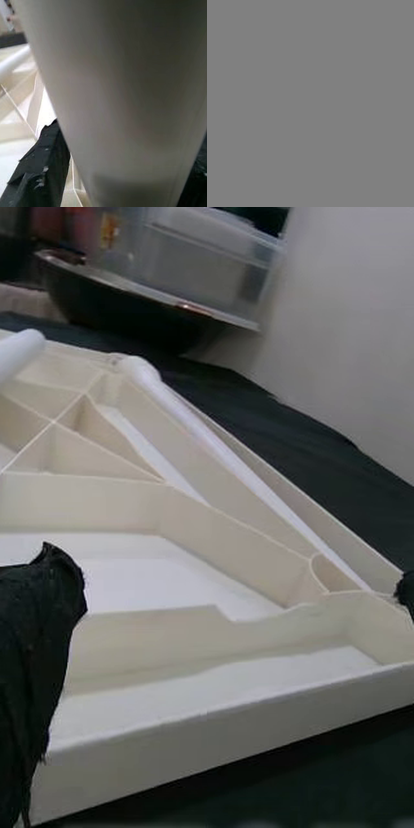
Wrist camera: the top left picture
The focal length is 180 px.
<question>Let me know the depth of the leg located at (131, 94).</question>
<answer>Approx. 4.9 cm</answer>
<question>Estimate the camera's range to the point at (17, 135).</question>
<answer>Approx. 24.5 cm</answer>
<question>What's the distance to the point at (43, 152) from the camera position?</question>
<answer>Approx. 6.5 cm</answer>
